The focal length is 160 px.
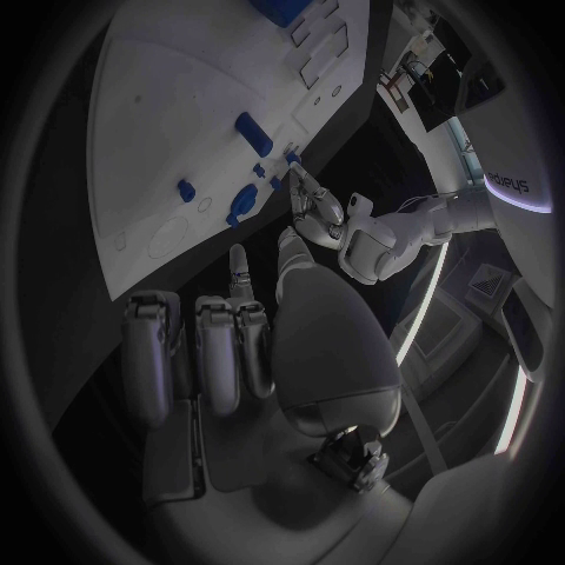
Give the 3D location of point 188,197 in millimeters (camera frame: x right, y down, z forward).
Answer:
(-80, -61, 120)

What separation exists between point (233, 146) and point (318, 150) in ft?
1.27

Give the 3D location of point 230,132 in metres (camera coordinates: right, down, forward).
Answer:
(-0.045, -0.110, 0.116)

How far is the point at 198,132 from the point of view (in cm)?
9.0

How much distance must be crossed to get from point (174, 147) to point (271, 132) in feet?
0.49

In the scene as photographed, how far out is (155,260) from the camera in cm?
18.1

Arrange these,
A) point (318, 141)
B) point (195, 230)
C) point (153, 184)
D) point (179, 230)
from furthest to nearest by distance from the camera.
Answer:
point (318, 141) > point (195, 230) > point (179, 230) > point (153, 184)

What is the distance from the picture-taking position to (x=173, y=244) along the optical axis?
19.5cm

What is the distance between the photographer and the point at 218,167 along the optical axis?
0.14 metres

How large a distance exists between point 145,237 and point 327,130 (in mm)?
435

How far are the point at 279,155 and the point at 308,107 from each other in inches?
3.33

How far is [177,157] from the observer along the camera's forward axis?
9.1cm

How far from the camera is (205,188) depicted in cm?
15.2

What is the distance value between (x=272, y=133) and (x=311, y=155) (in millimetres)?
277

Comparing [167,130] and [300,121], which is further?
[300,121]

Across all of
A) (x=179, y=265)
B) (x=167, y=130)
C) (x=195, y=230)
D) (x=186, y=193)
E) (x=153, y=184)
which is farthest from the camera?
(x=179, y=265)

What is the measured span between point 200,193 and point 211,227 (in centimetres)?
12.1

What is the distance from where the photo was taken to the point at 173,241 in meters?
0.19

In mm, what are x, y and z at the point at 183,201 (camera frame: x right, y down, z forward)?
(-96, -65, 133)

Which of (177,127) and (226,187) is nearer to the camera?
(177,127)

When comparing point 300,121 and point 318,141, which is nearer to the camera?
point 300,121

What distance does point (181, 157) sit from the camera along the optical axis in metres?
0.10

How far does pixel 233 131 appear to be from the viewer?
118 mm
